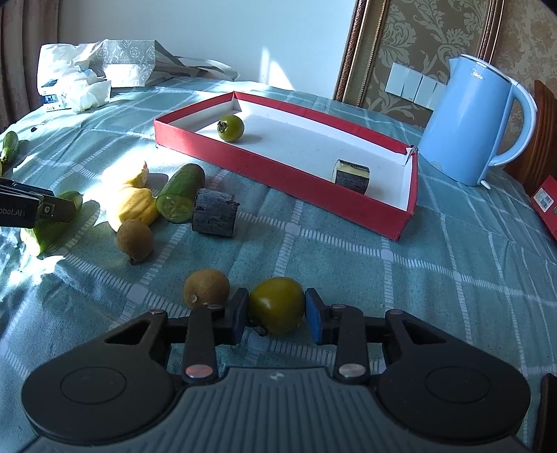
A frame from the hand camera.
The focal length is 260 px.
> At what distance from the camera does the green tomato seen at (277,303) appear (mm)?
Around 130 millimetres.
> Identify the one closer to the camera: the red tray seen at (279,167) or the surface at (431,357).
I'd say the surface at (431,357).
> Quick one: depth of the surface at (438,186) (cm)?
35 centimetres, roughly.
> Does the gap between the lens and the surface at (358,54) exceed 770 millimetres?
no
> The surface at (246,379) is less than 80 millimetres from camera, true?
yes
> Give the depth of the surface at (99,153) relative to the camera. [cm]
Roughly 28 centimetres.
